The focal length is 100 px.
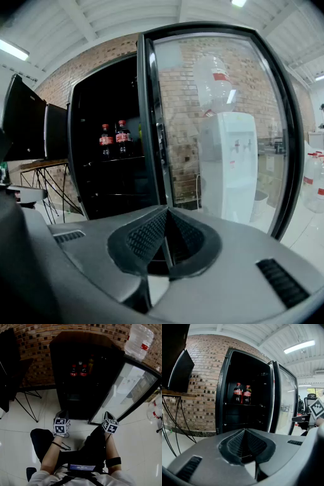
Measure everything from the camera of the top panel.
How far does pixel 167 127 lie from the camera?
35.98 inches

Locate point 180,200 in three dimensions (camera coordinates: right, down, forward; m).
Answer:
(0.199, 0.428, 0.991)

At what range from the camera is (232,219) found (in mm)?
442

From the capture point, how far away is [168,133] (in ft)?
3.039

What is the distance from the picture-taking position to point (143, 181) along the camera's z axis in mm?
691

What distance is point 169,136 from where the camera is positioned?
36.93 inches

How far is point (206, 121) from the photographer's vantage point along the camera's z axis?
49.3 cm

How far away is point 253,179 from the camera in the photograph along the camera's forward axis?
0.405m

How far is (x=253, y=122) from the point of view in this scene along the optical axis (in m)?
0.369

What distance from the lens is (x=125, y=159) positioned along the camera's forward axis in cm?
53.0
